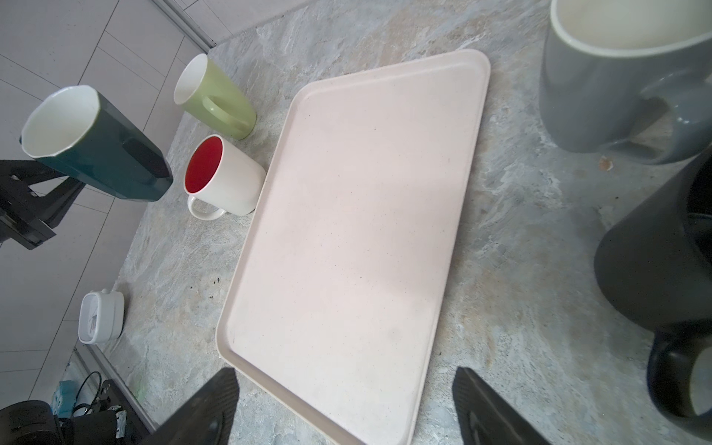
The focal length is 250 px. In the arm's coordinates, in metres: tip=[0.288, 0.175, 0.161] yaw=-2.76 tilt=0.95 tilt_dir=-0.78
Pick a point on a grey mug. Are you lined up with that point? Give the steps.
Grey mug: pixel (601, 92)
Where the gripper would land, going straight down: (429, 358)
Offset right in the picture ≈ 0.124 m
Offset up in the picture ≈ 0.131 m
Picture right, in the arm's axes = (cos(yaw), sin(yaw)) = (cos(-2.76), sin(-2.76)) = (-0.928, -0.372)
Picture up, in the arm's axes = (-sin(yaw), cos(yaw)) = (0.372, -0.928)
Move = offset right × picture right + offset up × picture up = 0.124 × (-0.928, -0.372) + 0.131 × (0.372, -0.928) = (-0.066, -0.168) m
Goal = tip + move = (0.288, 0.175) + (-0.066, -0.168) = (0.222, 0.007) m
Length of the move = √((-0.066)² + (-0.168)²) = 0.180 m
Lined up (within 0.02 m)? 0.180 ≥ 0.02, so no
